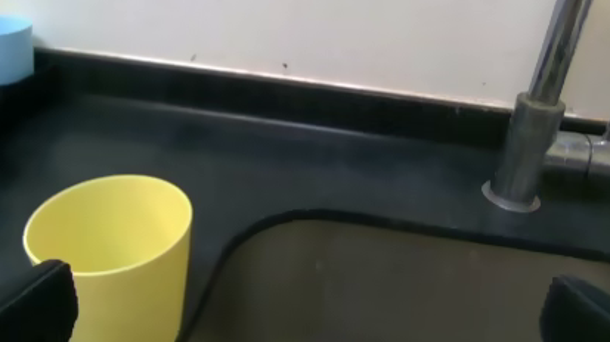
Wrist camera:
Q1. Is the yellow cup near (111, 226) inside 0.3 meters of the manipulator's finger tips? (yes/no)
A1. yes

Q2. From the wrist camera view, is the faucet on the gripper's left side? (yes/no)
A2. no

Q3. Give me the range from the camera to the faucet. Measure in m.
A3. 0.381 meters

